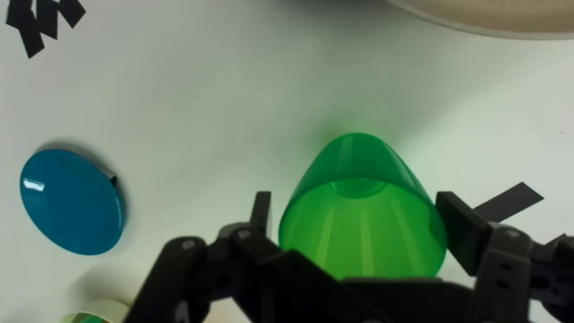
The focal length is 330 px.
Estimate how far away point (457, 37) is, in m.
0.191
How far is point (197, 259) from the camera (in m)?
0.103
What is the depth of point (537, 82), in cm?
19.2
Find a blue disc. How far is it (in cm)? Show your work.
Pixel: (72, 201)
Endpoints: (21, 171), (123, 231)
Size in pixels = √((123 - 21)² + (231 - 171)²) = 118 px
Actual size ≈ 9.8 cm
Distance = focal length × actual size / size in pixels = 330 × 9.8 / 118 = 27.4 cm
